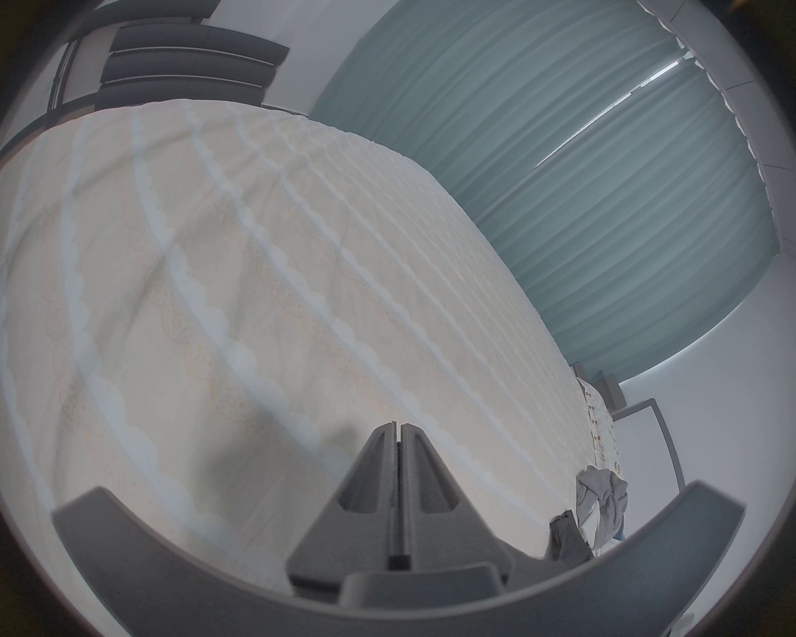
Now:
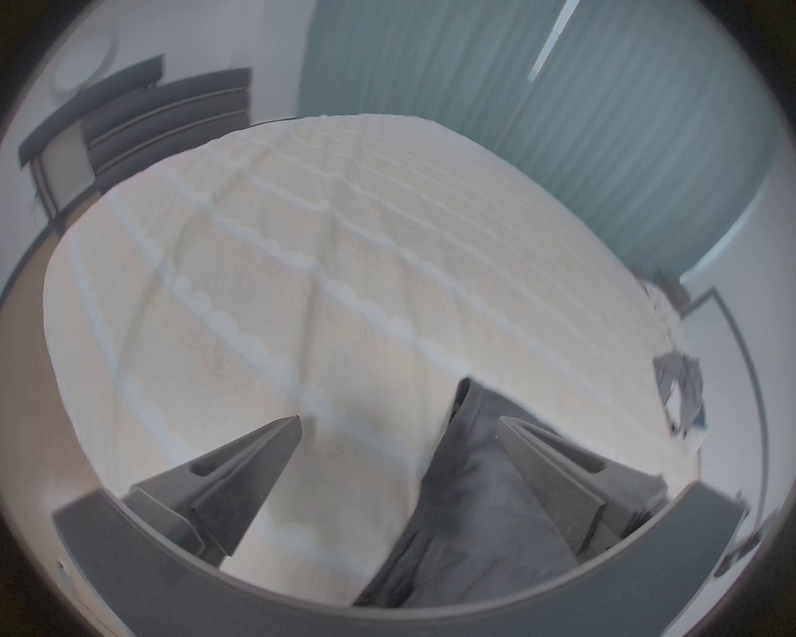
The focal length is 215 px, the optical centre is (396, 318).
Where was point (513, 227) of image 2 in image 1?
[457, 320]
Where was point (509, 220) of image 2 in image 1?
[456, 307]
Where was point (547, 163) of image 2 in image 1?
[522, 246]
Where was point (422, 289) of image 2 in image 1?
[235, 430]
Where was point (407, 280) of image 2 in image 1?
[213, 411]
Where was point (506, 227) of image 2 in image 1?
[447, 319]
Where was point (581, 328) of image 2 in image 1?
[500, 472]
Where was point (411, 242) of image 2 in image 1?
[263, 332]
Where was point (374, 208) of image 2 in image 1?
[244, 255]
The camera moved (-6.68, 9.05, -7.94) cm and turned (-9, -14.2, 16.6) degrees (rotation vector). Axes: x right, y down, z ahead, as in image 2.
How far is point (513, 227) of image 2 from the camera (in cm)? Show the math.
Same point in image 1: (457, 320)
Lens distortion: too large to triangulate
Estimated depth ≈ 36.0 cm
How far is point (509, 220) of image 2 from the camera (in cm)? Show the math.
Same point in image 1: (456, 307)
Lens distortion: too large to triangulate
Estimated depth ≈ 37.3 cm
